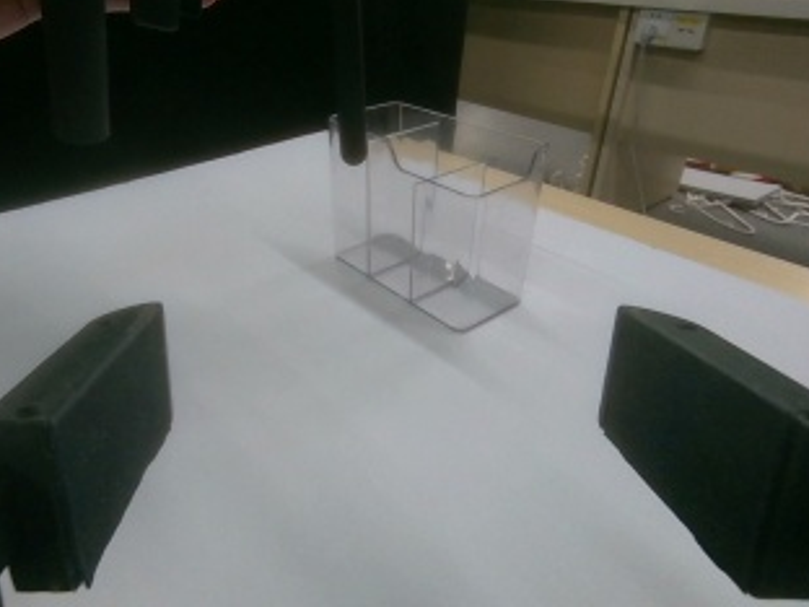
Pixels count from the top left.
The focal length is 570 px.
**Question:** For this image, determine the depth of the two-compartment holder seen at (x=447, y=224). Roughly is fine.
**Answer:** Approx. 12 in

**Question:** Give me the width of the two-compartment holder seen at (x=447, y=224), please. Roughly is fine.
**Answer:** Approx. 5 in

